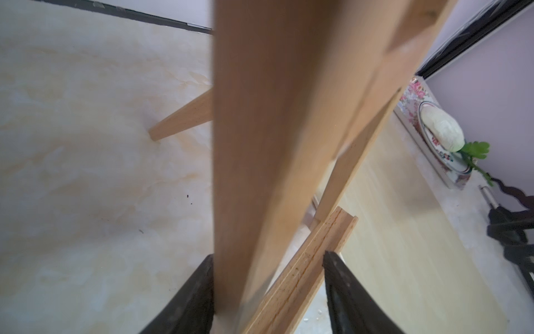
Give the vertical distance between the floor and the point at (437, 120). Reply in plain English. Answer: Relative to the floor, the height of the point at (437, 120) is 39 mm.
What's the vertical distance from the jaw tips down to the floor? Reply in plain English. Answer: To bring its tips level with the floor, the hand must descend 127 mm.
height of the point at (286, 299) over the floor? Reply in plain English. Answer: Measured up from the floor, the point at (286, 299) is at 52 mm.
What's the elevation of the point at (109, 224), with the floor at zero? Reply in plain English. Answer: Measured up from the floor, the point at (109, 224) is at 0 mm.
